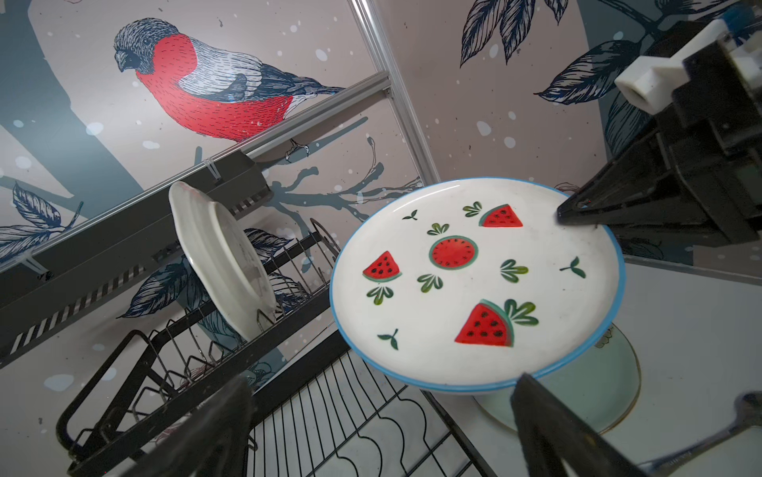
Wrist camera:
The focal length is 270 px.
Looking at this image, is the watermelon-patterned plate seen at (474, 293) placed to the right or the left of the white patterned plate seen at (218, 249)? -> right
Does the width of the watermelon-patterned plate seen at (474, 293) fall short of 50 centimeters? Return a boolean. -> True
